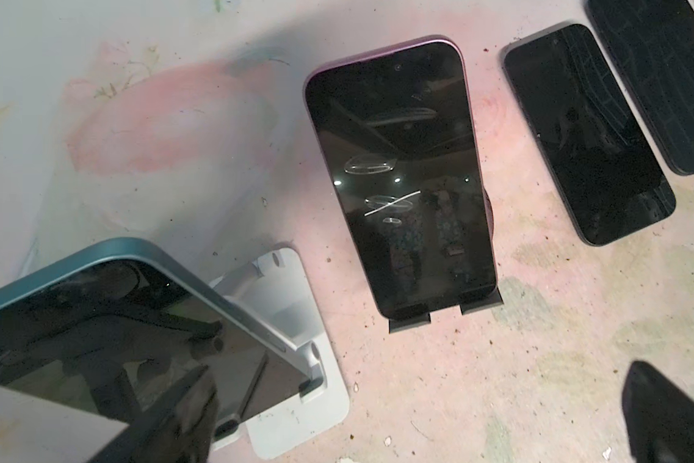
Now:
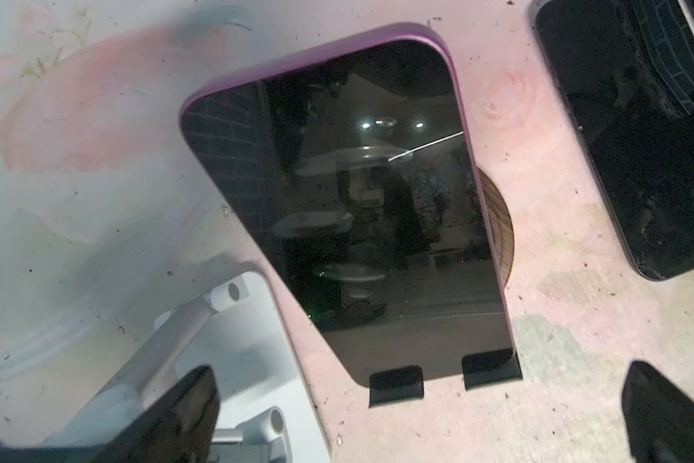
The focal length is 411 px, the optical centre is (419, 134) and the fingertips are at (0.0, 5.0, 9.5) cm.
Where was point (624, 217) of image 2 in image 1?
[572, 200]
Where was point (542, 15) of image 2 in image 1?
[508, 58]
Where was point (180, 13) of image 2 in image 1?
[233, 51]
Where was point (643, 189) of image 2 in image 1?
[584, 179]
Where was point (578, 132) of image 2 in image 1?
[537, 139]
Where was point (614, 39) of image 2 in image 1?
[559, 77]
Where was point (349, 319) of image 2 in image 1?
[380, 266]
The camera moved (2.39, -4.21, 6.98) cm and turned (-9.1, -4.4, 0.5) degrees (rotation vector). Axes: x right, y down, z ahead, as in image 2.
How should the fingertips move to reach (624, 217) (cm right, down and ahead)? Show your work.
In image 1: (572, 200)
Lens distortion: small
With the camera's turn undone = (572, 200) rotated by (9.1, 4.4, -0.5) degrees = (607, 134)
Disparity in y = 134 - 217 = -83 px
Pixels from centre = 134 - 134 = 0 px
Depth = (focal length * move down - pixels from centre * move ahead) / disparity = (411 * (-4.21) - 0 * 6.98) / (-83) = (-1730.31 - 0) / (-83) = -1730.31 / (-83) = 20.8 cm
Right of the camera ≈ 10.4 cm
Down from the camera ≈ 3.9 cm
From the fingertips = (right, down, depth) - fingertips = (10.4, 3.9, 20.8) - (0.0, 5.0, 9.5) = (10.4, -1.1, 11.3) cm
Between the fingers? no
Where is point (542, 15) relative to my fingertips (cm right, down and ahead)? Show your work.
In image 1: (508, 58)
Lens distortion: small
With the camera's turn undone = (508, 58) rotated by (9.1, 4.4, -0.5) degrees = (545, -16)
Disparity in y = -16 - 15 = -31 px
Pixels from centre = -16 - 134 = -150 px
Depth = (focal length * move down - pixels from centre * move ahead) / disparity = (411 * (-4.21) - (-150) * 6.98) / (-31) = (-1730.31 - (-1047)) / (-31) = -683.31 / (-31) = 22.0 cm
Right of the camera ≈ 6.6 cm
Down from the camera ≈ -6.0 cm
From the fingertips = (right, down, depth) - fingertips = (6.6, -6.0, 22.0) - (0.0, 5.0, 9.5) = (6.6, -11.0, 12.5) cm
Between the fingers? no
